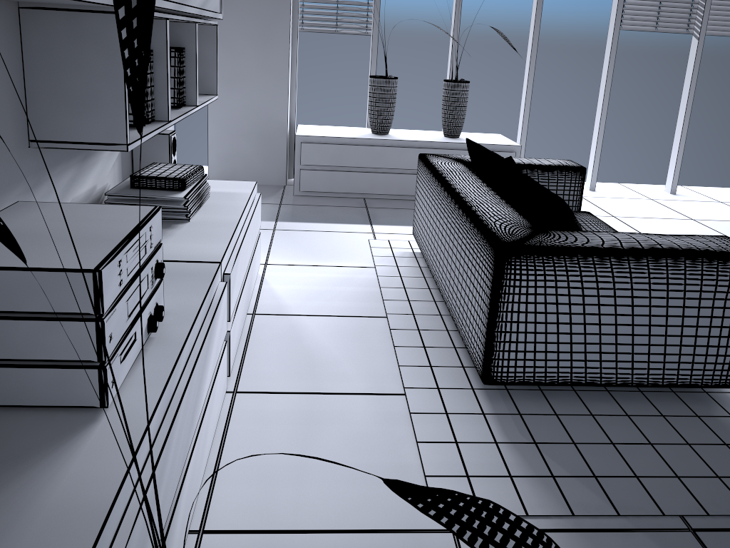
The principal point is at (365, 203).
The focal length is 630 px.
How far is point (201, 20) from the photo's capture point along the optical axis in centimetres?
289

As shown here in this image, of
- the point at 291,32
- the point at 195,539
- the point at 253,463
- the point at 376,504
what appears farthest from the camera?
the point at 291,32

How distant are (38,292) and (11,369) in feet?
0.53

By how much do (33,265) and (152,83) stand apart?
4.32 feet

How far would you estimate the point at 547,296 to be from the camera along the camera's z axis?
1.99 metres

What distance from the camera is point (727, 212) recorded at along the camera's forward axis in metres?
4.91

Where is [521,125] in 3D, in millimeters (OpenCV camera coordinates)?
(1304, -656, 5234)

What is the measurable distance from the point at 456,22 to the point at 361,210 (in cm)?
178

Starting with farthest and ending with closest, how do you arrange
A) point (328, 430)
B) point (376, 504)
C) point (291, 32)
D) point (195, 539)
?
point (291, 32) > point (328, 430) > point (376, 504) > point (195, 539)

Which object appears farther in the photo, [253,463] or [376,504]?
[253,463]

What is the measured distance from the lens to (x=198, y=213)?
8.00 feet

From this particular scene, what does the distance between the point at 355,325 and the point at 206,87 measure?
5.34 ft

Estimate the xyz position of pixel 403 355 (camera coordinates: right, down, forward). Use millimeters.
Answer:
(146, 568, 2356)

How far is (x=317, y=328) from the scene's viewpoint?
2.54 m

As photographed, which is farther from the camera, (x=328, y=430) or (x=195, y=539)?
(x=328, y=430)

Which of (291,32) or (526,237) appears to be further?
(291,32)

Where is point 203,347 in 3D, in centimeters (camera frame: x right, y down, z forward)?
(-39, 35, 153)

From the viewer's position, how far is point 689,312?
203 centimetres

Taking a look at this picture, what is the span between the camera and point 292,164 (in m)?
5.17

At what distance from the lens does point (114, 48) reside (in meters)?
1.77

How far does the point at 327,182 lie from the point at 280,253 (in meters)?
1.31

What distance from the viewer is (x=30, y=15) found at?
68.1 inches

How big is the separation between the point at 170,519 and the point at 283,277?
1.84 meters
